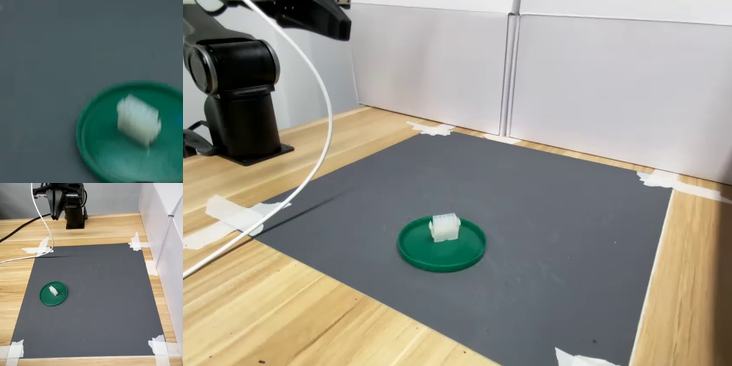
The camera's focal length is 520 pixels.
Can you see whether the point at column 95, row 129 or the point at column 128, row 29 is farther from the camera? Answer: It would be the point at column 128, row 29.
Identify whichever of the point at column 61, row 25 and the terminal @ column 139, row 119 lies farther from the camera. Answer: Probably the point at column 61, row 25.
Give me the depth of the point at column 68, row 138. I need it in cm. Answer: It's roughly 35.3 centimeters from the lens.
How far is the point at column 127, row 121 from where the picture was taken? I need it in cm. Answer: Close to 34.1 centimeters.
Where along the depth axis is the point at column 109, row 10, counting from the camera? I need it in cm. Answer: Depth: 43.9 centimeters.
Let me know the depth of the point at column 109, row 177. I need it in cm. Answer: The point at column 109, row 177 sits about 32.7 centimeters away.
